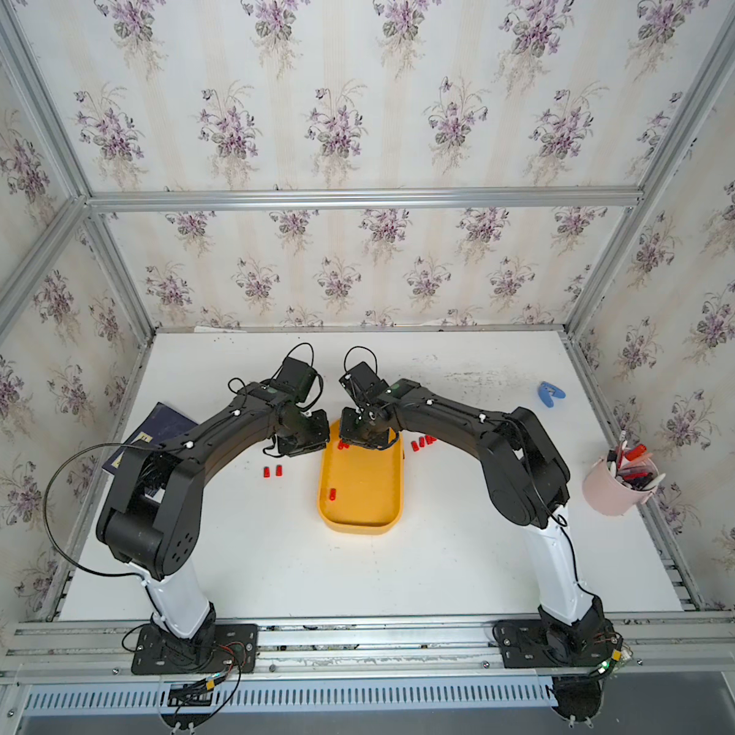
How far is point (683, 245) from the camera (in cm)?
91.0
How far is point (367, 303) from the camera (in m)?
1.21
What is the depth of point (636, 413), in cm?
104.2
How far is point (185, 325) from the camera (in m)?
1.25
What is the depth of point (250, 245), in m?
1.08
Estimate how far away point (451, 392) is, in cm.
108.9
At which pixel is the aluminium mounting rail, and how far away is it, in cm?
(669, 645), 76.6 cm
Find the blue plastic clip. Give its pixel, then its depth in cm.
(546, 391), 108.4 cm
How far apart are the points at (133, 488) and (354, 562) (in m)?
0.50
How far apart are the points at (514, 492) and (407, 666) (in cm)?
40.2
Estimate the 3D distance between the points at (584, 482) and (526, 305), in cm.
50.7
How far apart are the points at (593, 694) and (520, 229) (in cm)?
91.8
